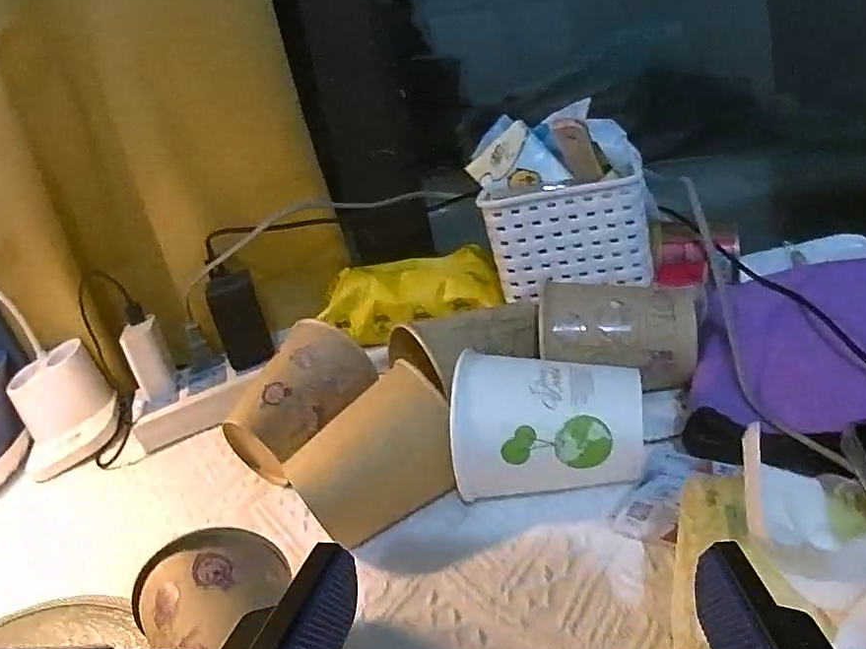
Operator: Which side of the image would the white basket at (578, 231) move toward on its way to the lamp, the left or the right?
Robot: left
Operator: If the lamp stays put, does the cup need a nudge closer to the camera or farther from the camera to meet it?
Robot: farther
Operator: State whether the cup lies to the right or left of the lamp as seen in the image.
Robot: right
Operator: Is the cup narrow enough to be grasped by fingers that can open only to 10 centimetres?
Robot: yep
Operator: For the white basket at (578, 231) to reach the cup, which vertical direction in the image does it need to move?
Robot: down
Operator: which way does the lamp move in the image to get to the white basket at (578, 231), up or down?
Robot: up
